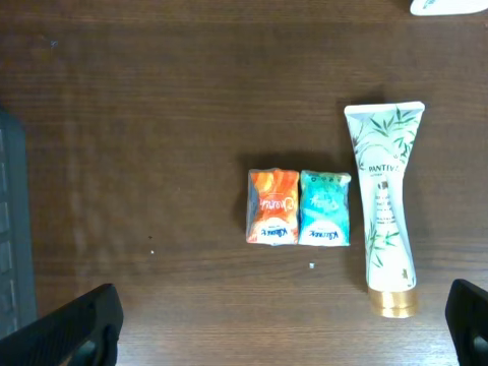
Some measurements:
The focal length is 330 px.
claw tip to the orange tissue pack distance:
23.3 cm
Euclidean distance to the tube at pixel x=383, y=123 from fingertips:
26.4 cm
the teal packet sideways distance from gripper:
3.7 cm to the right
fingertips to the teal packet along approach axis:
22.0 cm
